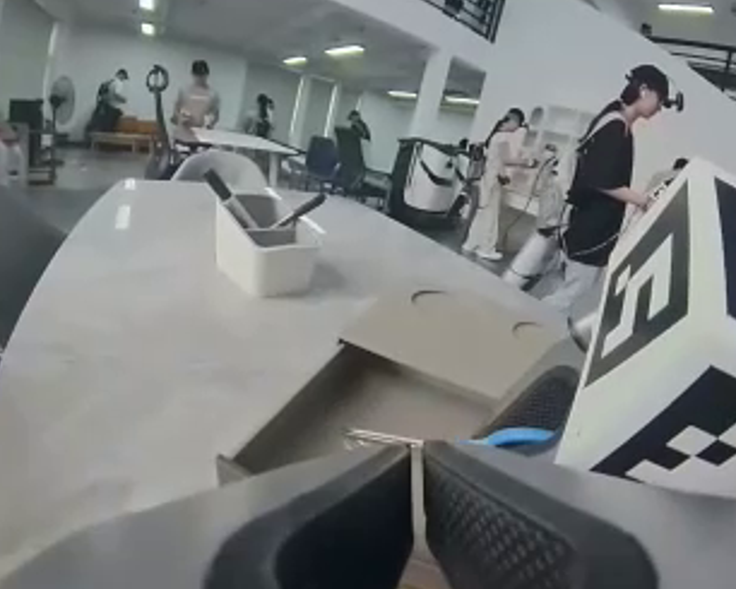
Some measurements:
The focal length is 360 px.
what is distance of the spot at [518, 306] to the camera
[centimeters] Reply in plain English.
The spot at [518, 306] is at a depth of 53 cm.
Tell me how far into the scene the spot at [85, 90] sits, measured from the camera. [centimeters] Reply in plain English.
The camera sees the spot at [85, 90] at a depth of 460 cm.
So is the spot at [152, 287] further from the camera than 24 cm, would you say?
yes
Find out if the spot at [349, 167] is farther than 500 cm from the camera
no
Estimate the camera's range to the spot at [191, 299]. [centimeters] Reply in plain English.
The spot at [191, 299] sits 38 cm from the camera.
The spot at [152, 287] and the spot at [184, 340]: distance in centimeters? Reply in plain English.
The direct distance between the spot at [152, 287] and the spot at [184, 340] works out to 11 cm.
